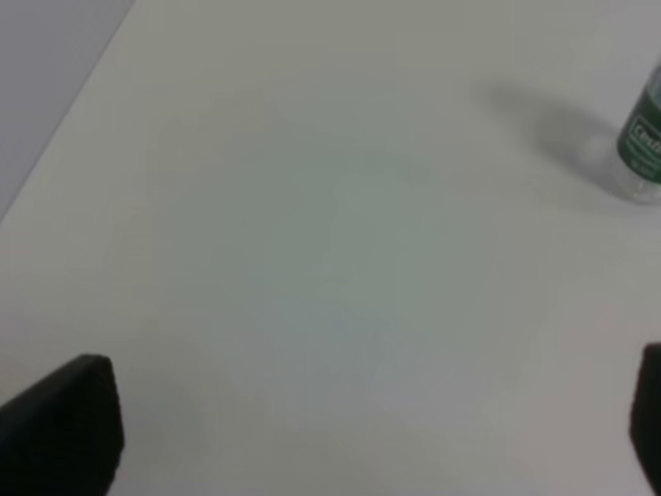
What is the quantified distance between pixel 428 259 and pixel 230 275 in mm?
131

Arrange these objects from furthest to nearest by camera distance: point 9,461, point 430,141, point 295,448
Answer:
point 430,141 → point 295,448 → point 9,461

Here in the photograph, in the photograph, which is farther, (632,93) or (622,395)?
(632,93)

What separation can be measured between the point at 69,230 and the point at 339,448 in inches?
9.37

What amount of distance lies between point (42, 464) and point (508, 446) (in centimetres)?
28.4

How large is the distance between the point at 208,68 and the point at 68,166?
0.491ft

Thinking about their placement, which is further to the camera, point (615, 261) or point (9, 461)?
point (615, 261)

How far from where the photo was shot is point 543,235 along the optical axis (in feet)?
1.41

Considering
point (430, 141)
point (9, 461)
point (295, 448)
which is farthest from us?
point (430, 141)

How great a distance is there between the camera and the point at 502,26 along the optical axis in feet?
1.92

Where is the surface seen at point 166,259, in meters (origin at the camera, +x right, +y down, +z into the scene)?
(-0.112, 0.005, 0.416)

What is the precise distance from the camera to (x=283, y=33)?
576 mm

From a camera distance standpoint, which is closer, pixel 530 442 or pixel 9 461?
pixel 9 461

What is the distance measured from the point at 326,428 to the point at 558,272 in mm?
184

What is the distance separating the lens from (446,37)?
573 mm

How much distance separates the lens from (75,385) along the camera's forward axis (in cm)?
11.3

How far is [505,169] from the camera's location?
469 millimetres

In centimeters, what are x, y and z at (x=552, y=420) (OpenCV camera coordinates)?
(11.9, 9.3, 34.9)

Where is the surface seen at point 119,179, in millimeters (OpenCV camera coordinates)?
(-159, -53, 461)

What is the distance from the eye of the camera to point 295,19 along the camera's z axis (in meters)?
0.59

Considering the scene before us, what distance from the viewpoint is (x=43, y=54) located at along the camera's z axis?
482 mm

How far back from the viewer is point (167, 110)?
51.0 centimetres

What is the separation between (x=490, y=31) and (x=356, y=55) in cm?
12.8
